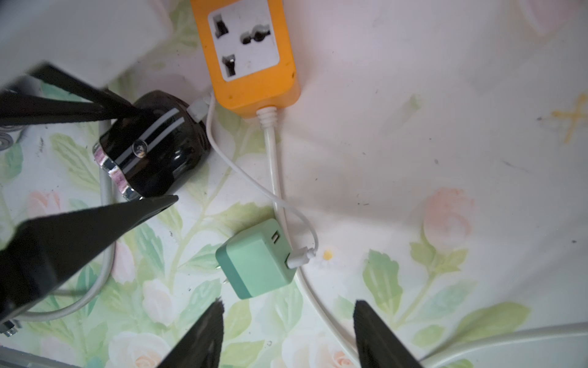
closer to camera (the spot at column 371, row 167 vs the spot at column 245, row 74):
spot at column 245, row 74
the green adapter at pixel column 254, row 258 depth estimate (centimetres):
14
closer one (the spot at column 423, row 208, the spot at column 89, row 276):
spot at column 423, row 208
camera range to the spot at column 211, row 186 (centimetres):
16
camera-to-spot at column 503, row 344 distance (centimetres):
16
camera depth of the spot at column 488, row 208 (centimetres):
14
